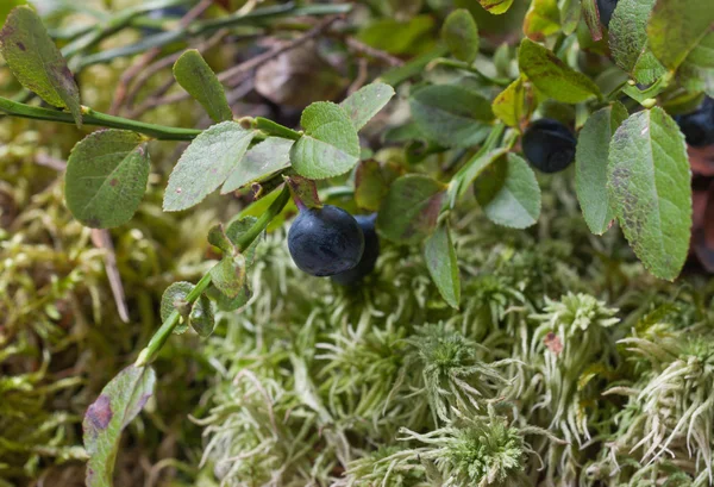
Need the oval green leaf located at 652,189's length.
approximately 17 millimetres
Could a parallel gripper set to 19 millimetres close around the oval green leaf located at 652,189? True or false?
true
Checking: how far is the oval green leaf located at 652,189 from my camera right now?
approximately 101 millimetres
